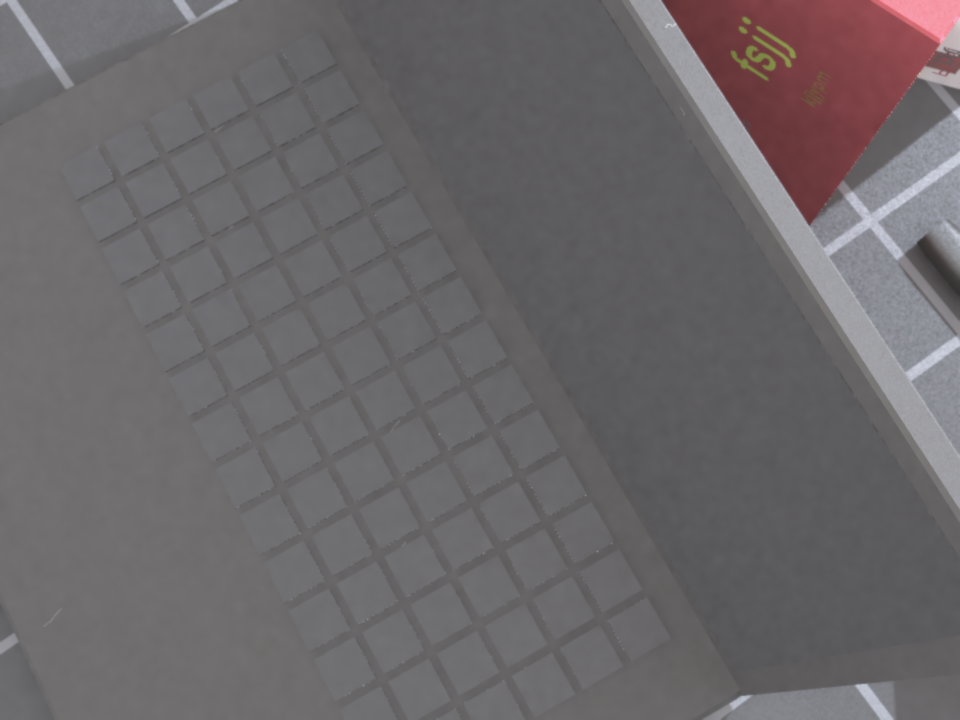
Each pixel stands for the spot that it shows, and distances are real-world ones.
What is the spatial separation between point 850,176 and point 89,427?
0.30 meters

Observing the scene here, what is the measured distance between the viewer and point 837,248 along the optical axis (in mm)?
471

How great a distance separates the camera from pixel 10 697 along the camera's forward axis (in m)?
0.44

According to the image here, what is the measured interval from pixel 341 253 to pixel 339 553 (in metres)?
0.11

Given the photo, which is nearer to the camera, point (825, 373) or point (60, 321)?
point (825, 373)

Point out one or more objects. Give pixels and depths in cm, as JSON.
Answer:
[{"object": "laptop", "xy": [443, 385], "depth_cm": 45.1}]

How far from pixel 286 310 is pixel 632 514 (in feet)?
0.48

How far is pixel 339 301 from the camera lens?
45.8cm

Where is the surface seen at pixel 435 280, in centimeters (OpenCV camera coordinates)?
(-1.6, -2.9, 45.9)

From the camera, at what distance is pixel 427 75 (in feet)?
1.38

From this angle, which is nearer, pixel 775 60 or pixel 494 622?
pixel 775 60

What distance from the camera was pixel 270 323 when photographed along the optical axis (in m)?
0.46

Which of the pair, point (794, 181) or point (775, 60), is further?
point (794, 181)

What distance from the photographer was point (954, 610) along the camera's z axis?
264 millimetres

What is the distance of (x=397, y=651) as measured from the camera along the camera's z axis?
0.43 meters

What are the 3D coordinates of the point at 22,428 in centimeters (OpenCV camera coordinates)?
(-16.6, 2.5, 45.2)

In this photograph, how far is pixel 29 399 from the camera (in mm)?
455

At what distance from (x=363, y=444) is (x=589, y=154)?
0.16m
